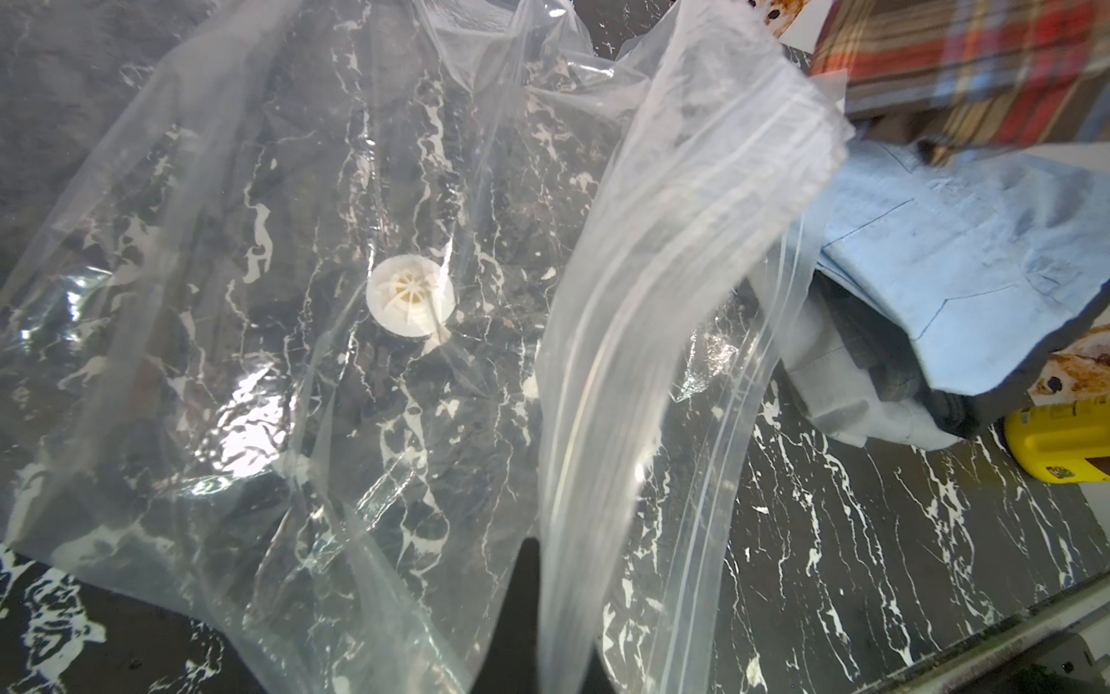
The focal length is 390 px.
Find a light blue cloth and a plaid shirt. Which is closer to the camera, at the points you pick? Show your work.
Light blue cloth: at (973, 249), depth ≈ 26.3 cm
Plaid shirt: at (965, 73), depth ≈ 21.8 cm
Depths: 21.8 < 26.3
Closer: plaid shirt
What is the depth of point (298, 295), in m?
0.231
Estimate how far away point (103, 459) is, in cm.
17.8
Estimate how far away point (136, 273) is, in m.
0.208
